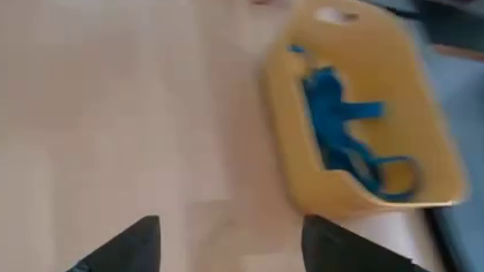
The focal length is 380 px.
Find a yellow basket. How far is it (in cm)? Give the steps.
Location: (352, 37)
Opposite edges: (274, 121), (427, 86)
Apparent size = √((427 − 274)² + (121 − 86)²) = 157 px
Actual size ≈ 15.4 cm
Depth = focal length × actual size ÷ apparent size = 380 × 15.4 ÷ 157 = 37.3 cm
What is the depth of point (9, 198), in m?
0.240
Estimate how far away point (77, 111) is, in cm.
28.2
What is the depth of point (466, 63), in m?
2.604
